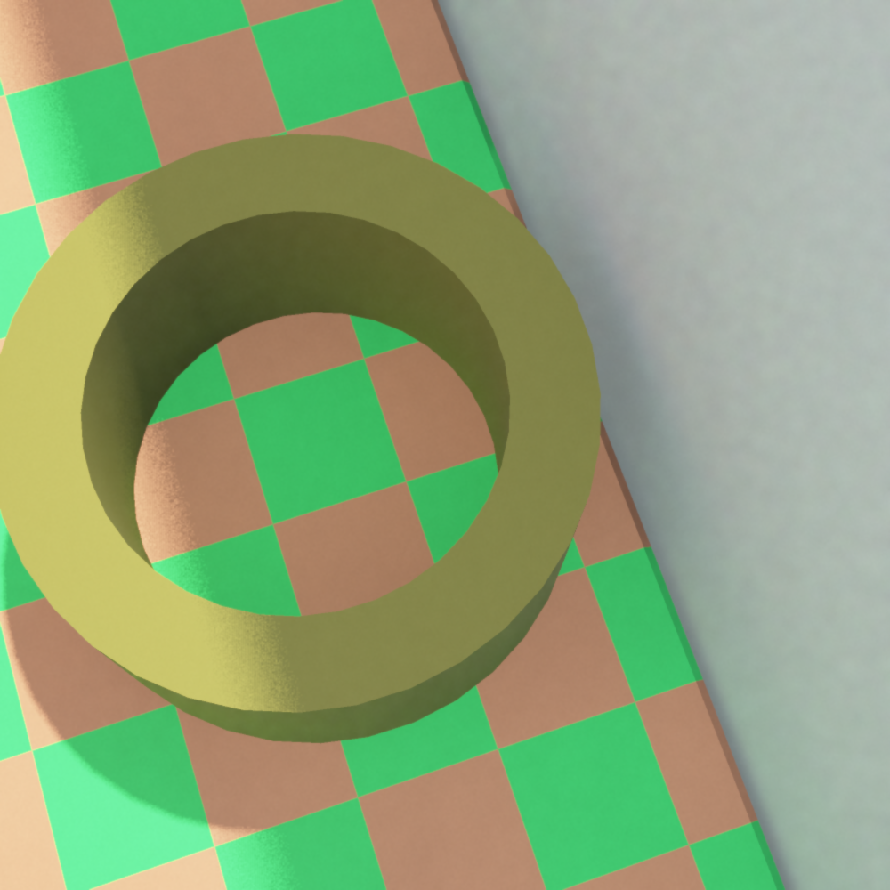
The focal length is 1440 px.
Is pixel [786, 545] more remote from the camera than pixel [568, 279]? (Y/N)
N
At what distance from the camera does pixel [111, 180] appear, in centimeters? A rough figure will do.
32 cm
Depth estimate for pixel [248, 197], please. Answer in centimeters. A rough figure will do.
27 cm
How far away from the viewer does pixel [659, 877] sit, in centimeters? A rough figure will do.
28 cm
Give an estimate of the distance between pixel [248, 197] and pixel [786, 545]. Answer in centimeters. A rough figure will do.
12 cm
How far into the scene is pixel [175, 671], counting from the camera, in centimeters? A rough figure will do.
24 cm
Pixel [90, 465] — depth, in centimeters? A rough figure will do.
25 cm
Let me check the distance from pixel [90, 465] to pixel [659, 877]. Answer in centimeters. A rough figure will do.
13 cm
